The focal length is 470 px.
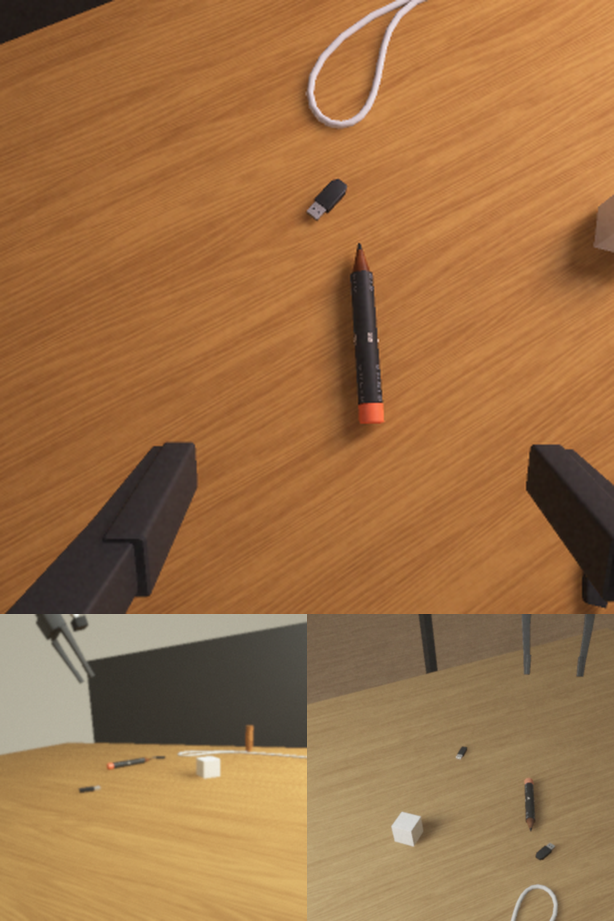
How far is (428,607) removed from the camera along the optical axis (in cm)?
32.1

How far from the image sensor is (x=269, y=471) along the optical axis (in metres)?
0.344

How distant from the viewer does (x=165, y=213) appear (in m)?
0.400

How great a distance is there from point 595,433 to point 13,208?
1.633ft

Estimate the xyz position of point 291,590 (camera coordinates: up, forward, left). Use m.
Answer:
(-0.193, 0.323, 0.010)

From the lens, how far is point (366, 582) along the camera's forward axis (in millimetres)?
325

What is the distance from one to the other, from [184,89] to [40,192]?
155 millimetres

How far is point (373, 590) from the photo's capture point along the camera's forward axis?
1.061 feet

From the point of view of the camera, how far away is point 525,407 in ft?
1.183

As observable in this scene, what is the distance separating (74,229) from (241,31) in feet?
0.809

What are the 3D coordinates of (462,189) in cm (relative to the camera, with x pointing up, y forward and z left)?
(10.3, 41.3, -13.7)

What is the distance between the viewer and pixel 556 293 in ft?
1.270

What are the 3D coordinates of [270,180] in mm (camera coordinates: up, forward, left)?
(110, 411, 31)

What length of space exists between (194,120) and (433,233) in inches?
9.24

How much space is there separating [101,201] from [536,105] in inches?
15.83

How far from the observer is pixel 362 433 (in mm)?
353

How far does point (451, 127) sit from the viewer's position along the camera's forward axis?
43.1 cm
